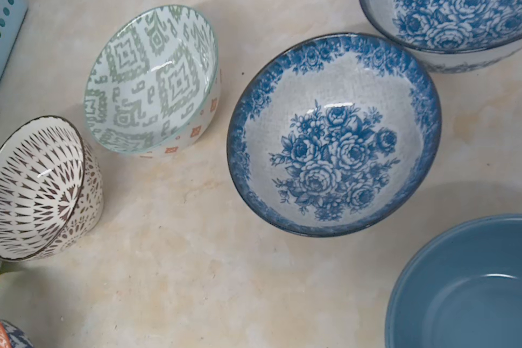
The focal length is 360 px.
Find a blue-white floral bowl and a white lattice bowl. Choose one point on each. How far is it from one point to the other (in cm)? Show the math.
Blue-white floral bowl: pixel (336, 122), depth ≈ 25.9 cm
White lattice bowl: pixel (153, 84), depth ≈ 34.6 cm
Difference in the image plane ≈ 15.9 cm
Depth difference = 34.6 - 25.9 = 8.7 cm
Distance = sqrt(difference in the image plane^2 + depth difference^2) = sqrt(15.9^2 + 8.7^2) = 18.1 cm
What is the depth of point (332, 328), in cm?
22.8
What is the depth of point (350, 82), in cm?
24.6
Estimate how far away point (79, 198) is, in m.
0.269
